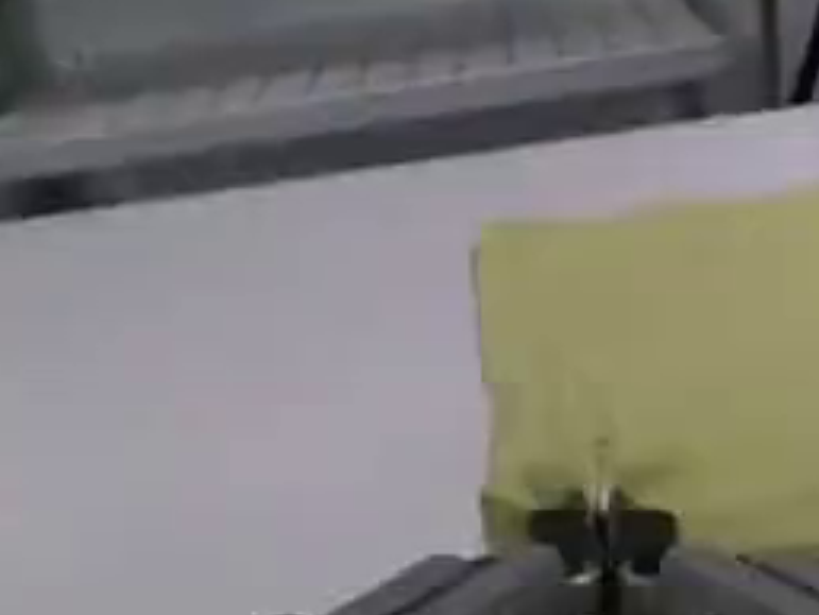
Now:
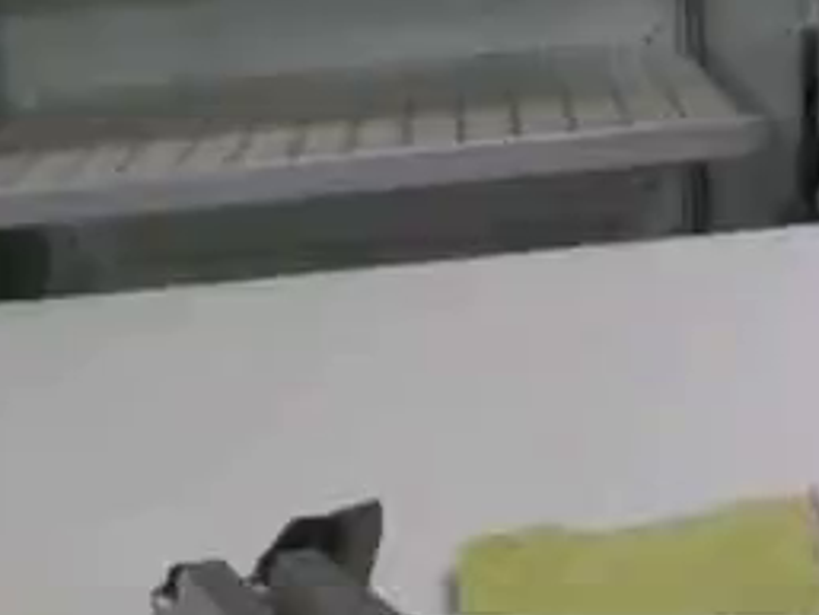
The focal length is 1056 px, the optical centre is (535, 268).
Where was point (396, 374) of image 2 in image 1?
[385, 247]
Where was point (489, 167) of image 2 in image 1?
[485, 98]
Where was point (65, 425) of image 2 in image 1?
[119, 297]
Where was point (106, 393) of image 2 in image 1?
[151, 274]
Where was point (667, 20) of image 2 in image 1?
out of view
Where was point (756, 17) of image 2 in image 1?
out of view
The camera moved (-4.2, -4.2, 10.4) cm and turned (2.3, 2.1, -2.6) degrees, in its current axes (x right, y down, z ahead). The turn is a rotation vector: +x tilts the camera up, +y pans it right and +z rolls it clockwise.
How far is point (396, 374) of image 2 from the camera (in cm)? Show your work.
Same point in image 1: (385, 247)
Lens distortion: small
With the camera's turn undone = (385, 247) rotated by (-2.3, -2.1, 2.6) degrees = (345, 282)
Disparity in y = 282 - 374 = -92 px
Pixels from centre = 282 - 268 = 14 px
Depth = (focal length * move down - pixels from centre * move ahead) / disparity = (1056 * (-4.2) - 14 * 10.4) / (-92) = (-4435.2 - 145.6) / (-92) = -4580.8 / (-92) = 49.8 cm
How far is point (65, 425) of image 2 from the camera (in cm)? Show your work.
Same point in image 1: (119, 297)
Lens distortion: small
With the camera's turn undone = (119, 297) rotated by (-2.3, -2.1, 2.6) degrees = (71, 320)
Disparity in y = 320 - 425 = -105 px
Pixels from centre = 320 - 268 = 52 px
Depth = (focal length * move down - pixels from centre * move ahead) / disparity = (1056 * (-4.2) - 52 * 10.4) / (-105) = (-4435.2 - 540.8) / (-105) = -4976 / (-105) = 47.4 cm
